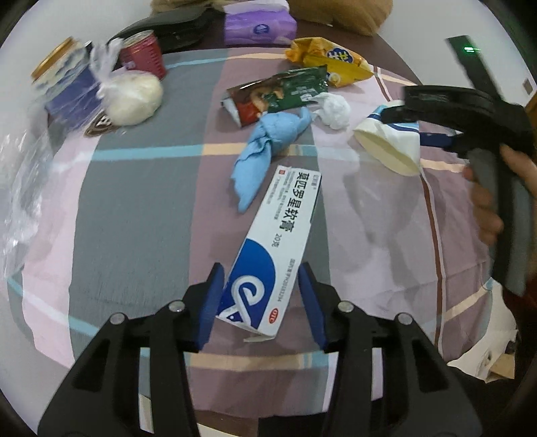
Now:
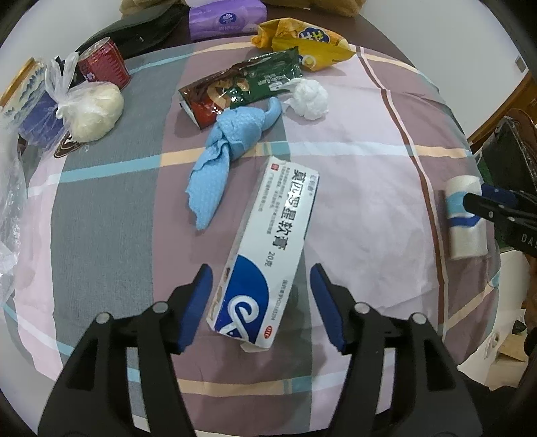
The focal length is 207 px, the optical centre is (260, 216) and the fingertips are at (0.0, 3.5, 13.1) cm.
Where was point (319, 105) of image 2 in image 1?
[344, 118]
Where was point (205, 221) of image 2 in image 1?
[245, 204]
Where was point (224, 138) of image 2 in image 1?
[267, 136]
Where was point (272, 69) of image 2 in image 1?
[304, 82]
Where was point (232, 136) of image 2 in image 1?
[274, 135]
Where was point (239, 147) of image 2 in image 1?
[278, 145]
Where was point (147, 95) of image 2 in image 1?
[185, 90]
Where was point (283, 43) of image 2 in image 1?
[314, 59]
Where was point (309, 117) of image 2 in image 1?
[334, 126]
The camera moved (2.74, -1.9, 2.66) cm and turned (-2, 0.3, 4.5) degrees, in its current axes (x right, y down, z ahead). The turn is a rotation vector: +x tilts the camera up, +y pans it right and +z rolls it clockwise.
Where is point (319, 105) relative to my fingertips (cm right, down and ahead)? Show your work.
In image 1: (344, 118)
Lens distortion: too large to triangulate
Depth by eye ≈ 17.4 cm
Right of the camera ≈ 5.7 cm
Down from the camera ≈ -10.7 cm
From the fingertips = (right, down, depth) − fingertips = (5.7, -10.7, 17.4) − (0.0, 3.5, 13.1) = (5.7, -14.2, 4.3) cm
Would closing now pinch that exact spot? no
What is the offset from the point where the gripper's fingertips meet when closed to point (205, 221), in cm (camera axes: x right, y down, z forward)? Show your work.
In image 1: (245, 204)
Lens distortion: small
With the camera's turn undone = (245, 204) rotated by (2, -0.3, -4.5) degrees = (243, 198)
Parallax in x = 243 − 205 = 38 px
Pixels from centre = 243 − 260 = -17 px
Depth = (focal length × move right − pixels from centre × move ahead) / parallax = (207 × 2.74 − (-17) × 2.66) / 38 = (567.18 − (-45.22)) / 38 = 612.4 / 38 = 16.1 cm
Right of the camera = (x − centre x) × depth / focal length = (205 − 260) × 16.1 / 207 = -4.3 cm
Down from the camera = (y − centre y) × depth / focal length = (221 − 216) × 16.1 / 207 = 0.4 cm
From the fingertips = (right, down, depth) − fingertips = (-4.3, 0.4, 16.1) − (0.0, 3.5, 13.1) = (-4.3, -3.1, 3.0) cm
Would closing now pinch that exact spot? no
